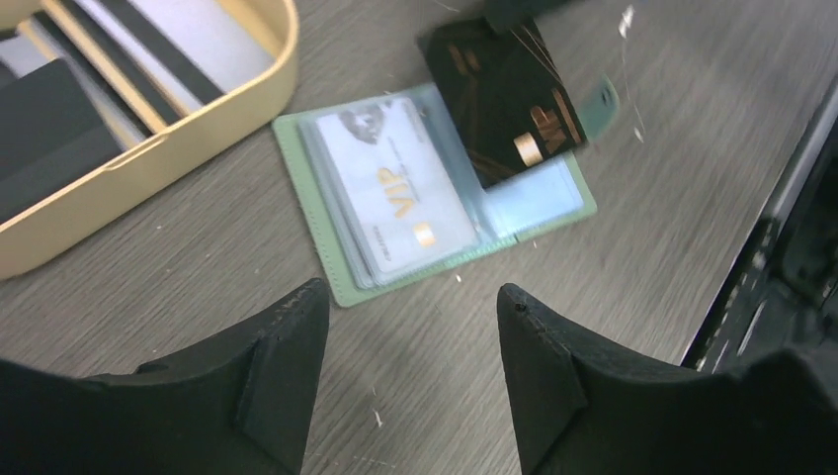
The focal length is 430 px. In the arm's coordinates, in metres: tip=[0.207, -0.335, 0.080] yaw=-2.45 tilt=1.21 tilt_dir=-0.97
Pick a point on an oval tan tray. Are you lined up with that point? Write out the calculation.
Oval tan tray: at (91, 202)
Going straight down, the gripper lands at: (385, 318)
Offset right in the image ≈ -0.122 m
Offset up in the image ≈ 0.036 m
Image right, in the arm's axes = (cos(yaw), sin(yaw)) = (cos(-2.45), sin(-2.45)) = (-0.770, -0.638)
Image up, in the arm's axes = (-sin(yaw), cos(yaw)) = (0.638, -0.770)
Move = offset right × image right + offset up × image up = -0.122 × (-0.770, -0.638) + 0.036 × (0.638, -0.770) = (0.117, 0.050) m
Target = tip + move = (0.207, -0.335) + (0.117, 0.050) = (0.324, -0.285) m
Distance to move = √(0.117² + 0.050²) = 0.127 m
Lined up (within 0.02 m)? 0.127 ≥ 0.02, so no
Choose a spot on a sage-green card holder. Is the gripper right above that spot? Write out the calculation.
Sage-green card holder: at (516, 210)
Going straight down, the gripper lands at: (385, 318)
Offset right in the image ≈ 0.069 m
Offset up in the image ≈ 0.058 m
Image right, in the arm's axes = (cos(yaw), sin(yaw)) = (cos(-2.45), sin(-2.45)) = (-0.770, -0.638)
Image up, in the arm's axes = (-sin(yaw), cos(yaw)) = (0.638, -0.770)
Move = offset right × image right + offset up × image up = 0.069 × (-0.770, -0.638) + 0.058 × (0.638, -0.770) = (-0.016, -0.089) m
Target = tip + move = (0.207, -0.335) + (-0.016, -0.089) = (0.191, -0.424) m
Distance to move = √((-0.016)² + (-0.089)²) = 0.090 m
Lined up (within 0.02 m)? 0.090 ≥ 0.02, so no
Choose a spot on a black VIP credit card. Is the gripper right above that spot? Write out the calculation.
Black VIP credit card: at (493, 68)
Going straight down, the gripper lands at: (385, 318)
Offset right in the image ≈ 0.042 m
Offset up in the image ≈ 0.110 m
Image right, in the arm's axes = (cos(yaw), sin(yaw)) = (cos(-2.45), sin(-2.45)) = (-0.770, -0.638)
Image up, in the arm's axes = (-sin(yaw), cos(yaw)) = (0.638, -0.770)
Move = offset right × image right + offset up × image up = 0.042 × (-0.770, -0.638) + 0.110 × (0.638, -0.770) = (0.038, -0.111) m
Target = tip + move = (0.207, -0.335) + (0.038, -0.111) = (0.245, -0.446) m
Distance to move = √(0.038² + (-0.111)²) = 0.117 m
Lined up (within 0.02 m)? 0.117 ≥ 0.02, so no
